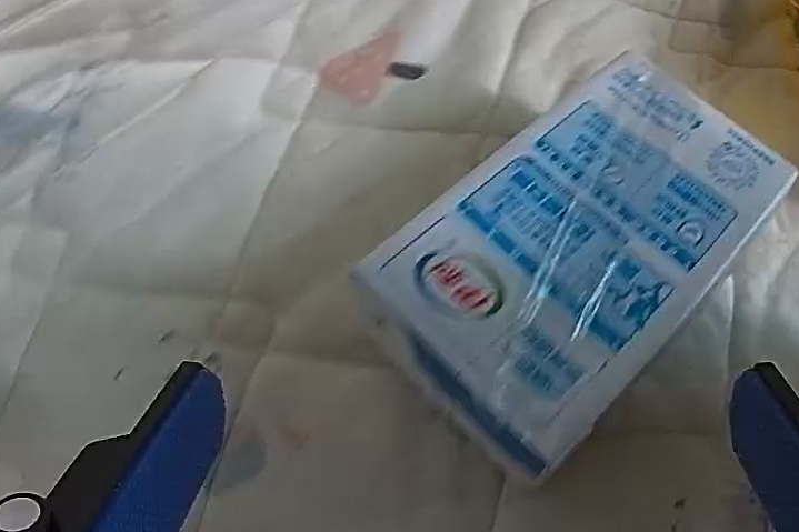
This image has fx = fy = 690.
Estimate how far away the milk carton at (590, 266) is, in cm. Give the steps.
True size ≈ 6.4 cm
Endpoints: (477, 167), (672, 337)
Apparent size = √((672 − 477)² + (337 − 167)²) = 259 px
Distance = focal length × true size ÷ apparent size = 690 × 6.4 ÷ 259 = 17.1 cm
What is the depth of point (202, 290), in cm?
19.3
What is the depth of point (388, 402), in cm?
17.8
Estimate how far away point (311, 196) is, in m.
0.210
